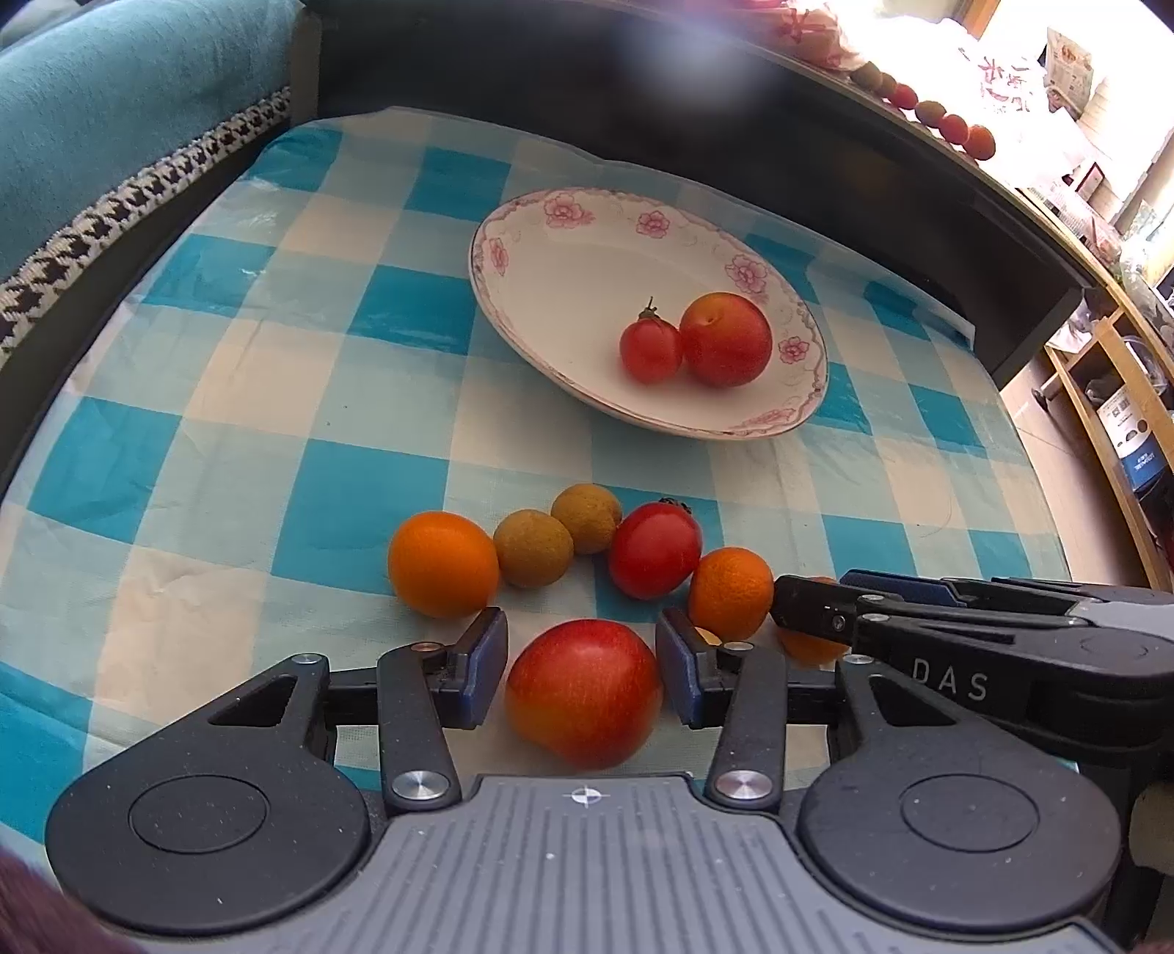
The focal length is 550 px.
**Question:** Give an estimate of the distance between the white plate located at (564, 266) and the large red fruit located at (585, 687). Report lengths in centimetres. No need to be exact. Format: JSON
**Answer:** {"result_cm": 23}

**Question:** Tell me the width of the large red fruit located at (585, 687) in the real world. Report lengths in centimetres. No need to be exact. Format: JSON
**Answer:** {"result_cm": 4}

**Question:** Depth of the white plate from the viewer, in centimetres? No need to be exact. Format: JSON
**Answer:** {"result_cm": 27}

